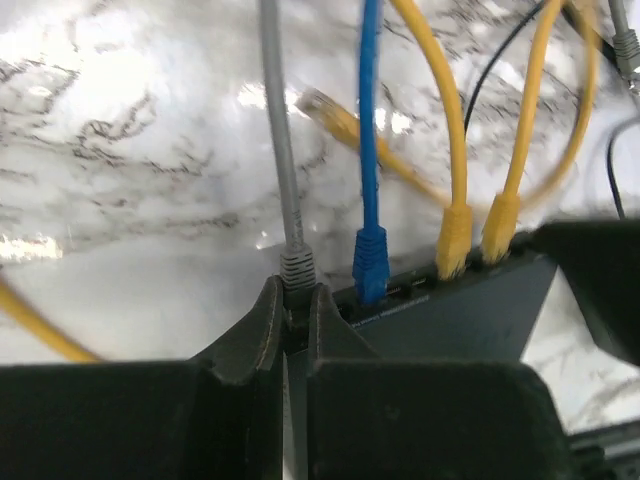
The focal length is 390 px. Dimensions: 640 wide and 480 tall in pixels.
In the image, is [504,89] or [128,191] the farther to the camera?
[504,89]

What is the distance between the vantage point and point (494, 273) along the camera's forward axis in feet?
0.546

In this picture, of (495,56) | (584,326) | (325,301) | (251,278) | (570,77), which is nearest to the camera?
(325,301)

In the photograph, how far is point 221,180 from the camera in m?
0.171

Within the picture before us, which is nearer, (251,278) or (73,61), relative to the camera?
(73,61)

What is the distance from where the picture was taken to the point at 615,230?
143mm

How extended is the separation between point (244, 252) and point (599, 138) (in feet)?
0.825

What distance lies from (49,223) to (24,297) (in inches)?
1.25

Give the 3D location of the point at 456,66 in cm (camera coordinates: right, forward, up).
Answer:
(7.0, 20.4, 9.3)

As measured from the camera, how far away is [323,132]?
18.4cm

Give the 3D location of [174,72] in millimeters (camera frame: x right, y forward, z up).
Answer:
(-58, 153, 68)

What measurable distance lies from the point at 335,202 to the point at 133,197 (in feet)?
0.301

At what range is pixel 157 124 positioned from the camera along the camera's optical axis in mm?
155

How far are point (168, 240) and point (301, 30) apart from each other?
10.7 cm

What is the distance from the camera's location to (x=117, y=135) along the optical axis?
0.495 ft

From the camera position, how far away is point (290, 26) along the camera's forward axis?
165mm

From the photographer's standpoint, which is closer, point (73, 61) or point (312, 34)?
point (73, 61)

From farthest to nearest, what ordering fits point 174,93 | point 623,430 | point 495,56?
point 623,430 → point 495,56 → point 174,93

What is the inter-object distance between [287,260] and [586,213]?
249 mm

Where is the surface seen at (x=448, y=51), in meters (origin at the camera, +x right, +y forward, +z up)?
(0.064, 0.199, 0.099)

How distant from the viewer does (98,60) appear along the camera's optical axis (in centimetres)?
14.2

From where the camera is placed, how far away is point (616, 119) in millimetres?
267
